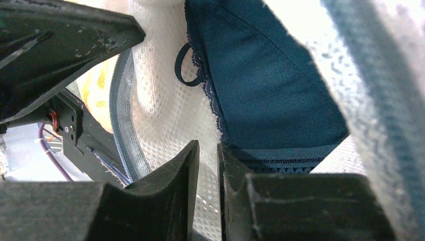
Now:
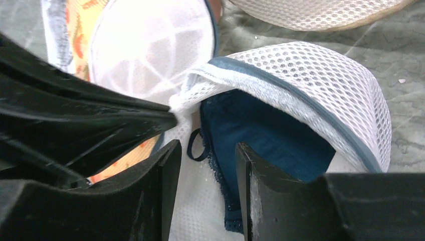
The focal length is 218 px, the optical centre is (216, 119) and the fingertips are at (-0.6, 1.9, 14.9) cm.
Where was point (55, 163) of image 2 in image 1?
out of view
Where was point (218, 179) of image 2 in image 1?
[214, 110]
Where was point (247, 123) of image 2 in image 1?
[259, 34]
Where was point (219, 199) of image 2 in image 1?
[215, 133]
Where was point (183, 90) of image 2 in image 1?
out of view
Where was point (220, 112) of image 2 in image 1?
[216, 10]
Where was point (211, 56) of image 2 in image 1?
out of view
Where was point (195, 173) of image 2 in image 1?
[187, 102]
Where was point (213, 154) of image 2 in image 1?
[209, 77]
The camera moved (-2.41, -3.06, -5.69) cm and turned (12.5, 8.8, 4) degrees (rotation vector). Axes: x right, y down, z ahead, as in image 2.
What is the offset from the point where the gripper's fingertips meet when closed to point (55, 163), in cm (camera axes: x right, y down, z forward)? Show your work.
Match in image 1: out of view, so can't triangulate
Estimated depth: about 13.4 cm
Right of the camera = (x - centre x) * depth / focal length = (55 - 216) * 13.4 / 218 = -9.9 cm
Down from the camera = (y - centre y) * depth / focal length = (163 - 119) * 13.4 / 218 = 2.7 cm
Offset = (right, down, depth) - fingertips = (-9.9, 2.7, 13.4) - (-0.6, 1.9, 14.9) = (-9.3, 0.8, -1.5) cm
Would the fingertips close on that exact spot? no
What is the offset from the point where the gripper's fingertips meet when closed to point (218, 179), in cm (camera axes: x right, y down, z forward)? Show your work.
Match in image 1: (214, 110)
Lens distortion: small
Without the rotation = (214, 110) rotated by (-12.5, -8.8, -4) degrees = (181, 160)
Disparity in x = 181 - 218 = -37 px
Pixels from centre = 181 - 216 = -35 px
Depth = (focal length * move right - pixels from centre * move ahead) / disparity = (218 * (-2.41) - (-35) * (-5.69)) / (-37) = (-525.38 - 199.15) / (-37) = -724.53 / (-37) = 19.6 cm
Right of the camera = (x - centre x) * depth / focal length = (218 - 216) * 19.6 / 218 = 0.2 cm
Down from the camera = (y - centre y) * depth / focal length = (179 - 119) * 19.6 / 218 = 5.4 cm
Offset = (right, down, depth) - fingertips = (0.2, 5.4, 19.6) - (-0.6, 1.9, 14.9) = (0.8, 3.5, 4.7) cm
Would the fingertips close on that exact spot? no
